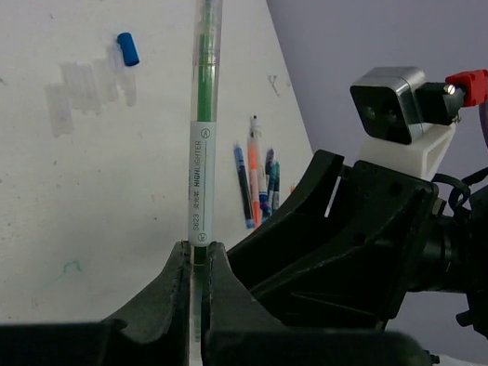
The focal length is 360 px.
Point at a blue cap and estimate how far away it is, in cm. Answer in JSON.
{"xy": [125, 41], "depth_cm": 36.9}
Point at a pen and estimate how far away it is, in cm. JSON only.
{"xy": [241, 166], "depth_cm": 49.4}
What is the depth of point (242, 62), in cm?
59.0
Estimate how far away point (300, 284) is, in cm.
19.1
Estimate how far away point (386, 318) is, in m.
0.201
